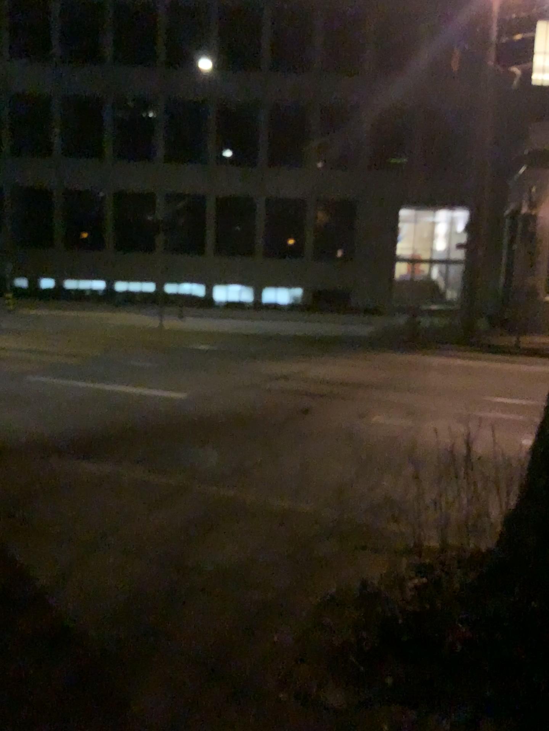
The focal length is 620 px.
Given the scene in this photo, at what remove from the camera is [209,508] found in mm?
4129

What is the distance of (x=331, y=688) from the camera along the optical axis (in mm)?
2152

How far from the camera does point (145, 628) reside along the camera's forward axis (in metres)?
2.54

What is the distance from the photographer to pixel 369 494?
470 centimetres

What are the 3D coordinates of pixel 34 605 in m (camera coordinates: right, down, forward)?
(-1.04, 1.08, 2.68)

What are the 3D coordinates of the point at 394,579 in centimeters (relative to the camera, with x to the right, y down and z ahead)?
(55, 101, 281)

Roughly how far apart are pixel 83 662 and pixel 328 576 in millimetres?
1217

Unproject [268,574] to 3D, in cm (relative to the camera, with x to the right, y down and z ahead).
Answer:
(-2, 108, 306)

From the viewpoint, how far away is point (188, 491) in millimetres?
4508

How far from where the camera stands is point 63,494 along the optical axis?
14.1 feet

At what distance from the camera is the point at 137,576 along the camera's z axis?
2.99 m

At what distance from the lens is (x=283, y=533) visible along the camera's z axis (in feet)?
12.1

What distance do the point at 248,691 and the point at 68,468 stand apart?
3186 millimetres

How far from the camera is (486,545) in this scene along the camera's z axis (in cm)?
282
